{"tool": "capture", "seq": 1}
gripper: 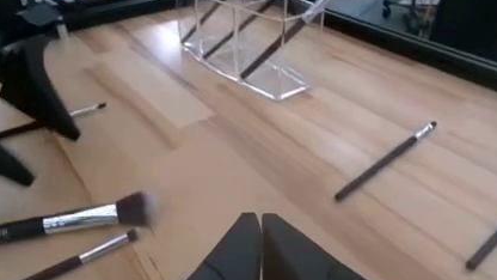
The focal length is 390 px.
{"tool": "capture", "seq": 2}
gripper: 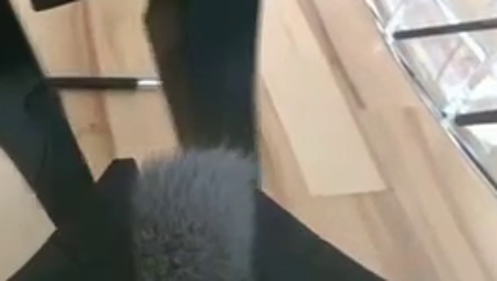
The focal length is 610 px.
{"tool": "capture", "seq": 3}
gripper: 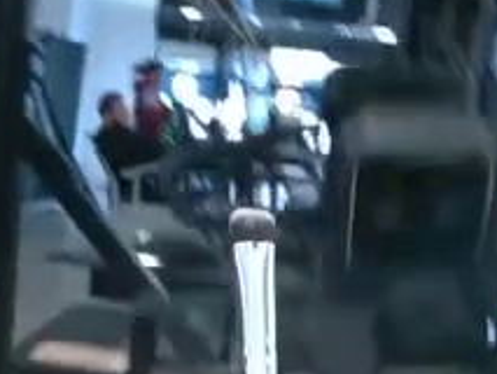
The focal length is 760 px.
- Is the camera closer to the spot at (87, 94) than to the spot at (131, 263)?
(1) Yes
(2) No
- (2)
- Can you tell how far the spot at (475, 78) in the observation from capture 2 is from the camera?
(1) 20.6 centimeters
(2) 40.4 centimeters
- (2)
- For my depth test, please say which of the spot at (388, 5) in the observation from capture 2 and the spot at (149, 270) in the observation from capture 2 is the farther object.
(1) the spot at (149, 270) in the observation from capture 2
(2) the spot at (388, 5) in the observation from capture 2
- (2)
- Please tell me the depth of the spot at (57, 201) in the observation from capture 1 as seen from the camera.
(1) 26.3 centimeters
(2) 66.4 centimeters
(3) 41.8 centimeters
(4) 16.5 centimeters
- (1)
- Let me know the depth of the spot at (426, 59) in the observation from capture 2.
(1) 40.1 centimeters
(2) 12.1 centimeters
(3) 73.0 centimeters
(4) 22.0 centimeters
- (1)
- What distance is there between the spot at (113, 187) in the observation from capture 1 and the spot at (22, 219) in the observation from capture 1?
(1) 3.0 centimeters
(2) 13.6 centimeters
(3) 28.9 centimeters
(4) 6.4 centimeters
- (4)
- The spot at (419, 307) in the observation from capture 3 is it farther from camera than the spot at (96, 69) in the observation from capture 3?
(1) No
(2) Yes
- (1)
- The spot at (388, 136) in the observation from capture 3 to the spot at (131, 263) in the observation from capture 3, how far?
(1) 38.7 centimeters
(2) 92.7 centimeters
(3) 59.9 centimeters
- (1)
